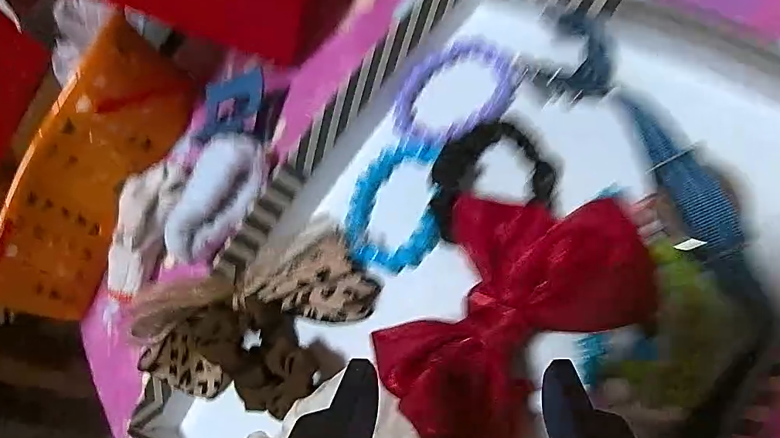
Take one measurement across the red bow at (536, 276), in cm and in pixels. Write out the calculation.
Real span ≈ 10.3 cm
Opposite edges: (409, 419), (608, 197)
Apparent span = √((608 - 409)² + (419 - 197)²) = 298 px
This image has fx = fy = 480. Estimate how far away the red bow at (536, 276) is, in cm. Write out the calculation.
Depth = focal length × real span / apparent span = 480 × 10.3 / 298 = 16.6 cm
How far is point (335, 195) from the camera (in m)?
0.25
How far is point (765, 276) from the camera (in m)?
0.15
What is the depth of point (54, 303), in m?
0.31
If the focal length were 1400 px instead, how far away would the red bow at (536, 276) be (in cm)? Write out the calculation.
Depth = focal length × real span / apparent span = 1400 × 10.3 / 298 = 48.4 cm
